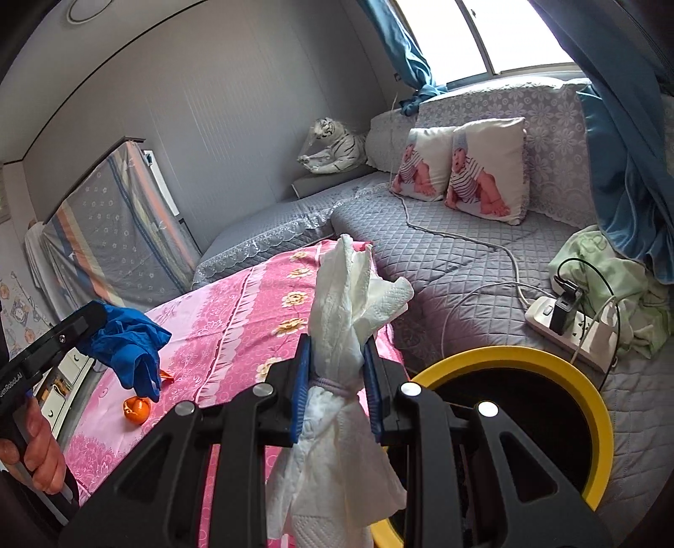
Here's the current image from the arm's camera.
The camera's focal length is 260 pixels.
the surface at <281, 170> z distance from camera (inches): 88.8
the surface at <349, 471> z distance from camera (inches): 3.0
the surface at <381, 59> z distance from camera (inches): 69.2
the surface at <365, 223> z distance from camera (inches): 41.5
